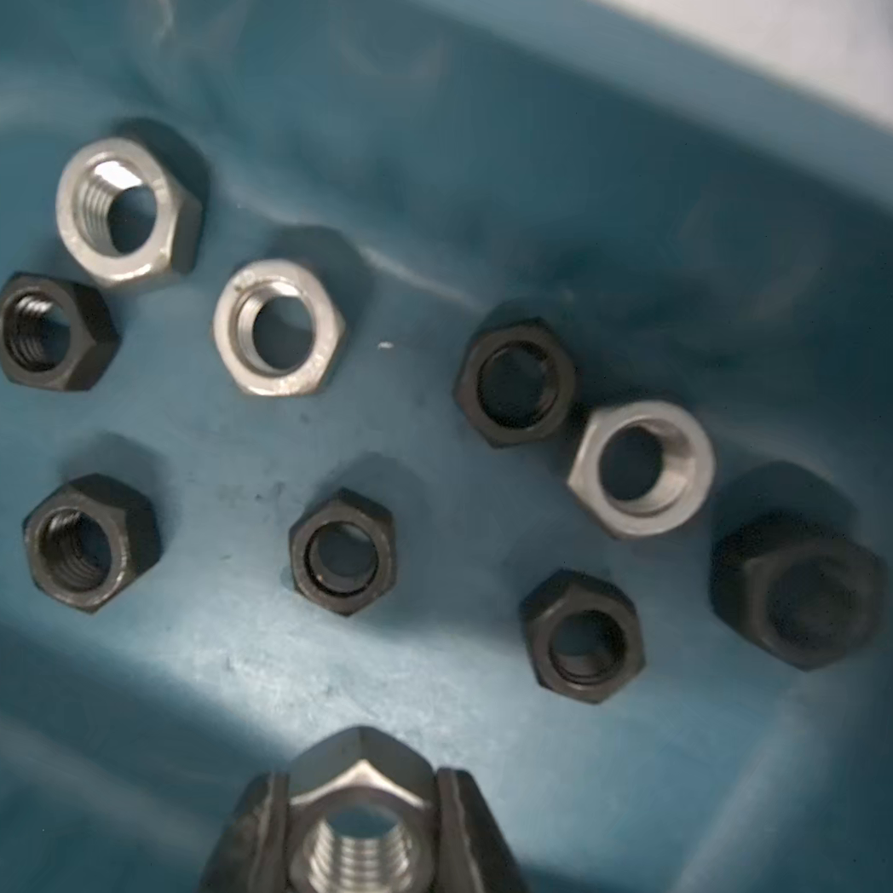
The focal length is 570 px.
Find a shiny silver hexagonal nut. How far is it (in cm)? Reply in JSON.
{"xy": [391, 841], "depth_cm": 9.6}
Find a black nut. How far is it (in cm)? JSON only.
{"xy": [800, 589], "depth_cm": 10.8}
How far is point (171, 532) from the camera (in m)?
0.130
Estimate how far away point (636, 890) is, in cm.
13.1
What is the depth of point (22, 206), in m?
0.122
